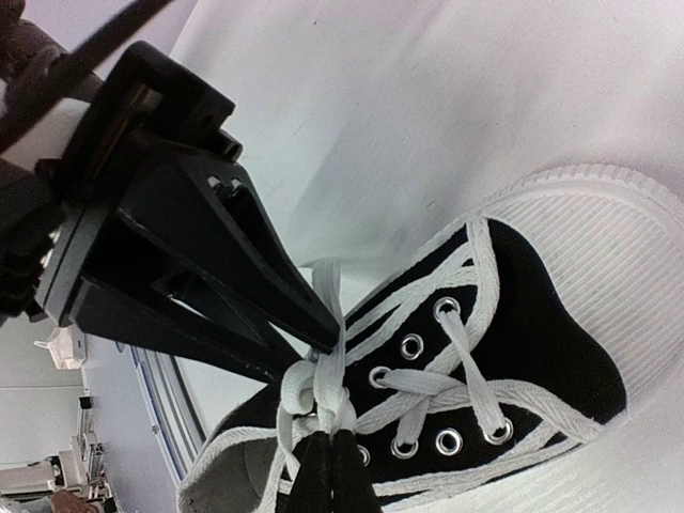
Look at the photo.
1. How much larger is the depth of the surface at x=185, y=408 than that of the surface at x=231, y=417?
around 165 mm
2. How much larger is the depth of the surface at x=63, y=341 than that of the surface at x=315, y=41?
around 418 mm
3. How much larger is the depth of the surface at x=223, y=99 than that of the surface at x=522, y=197?
around 28 mm
4. From the camera, how far is the surface at x=337, y=344?
around 120 mm
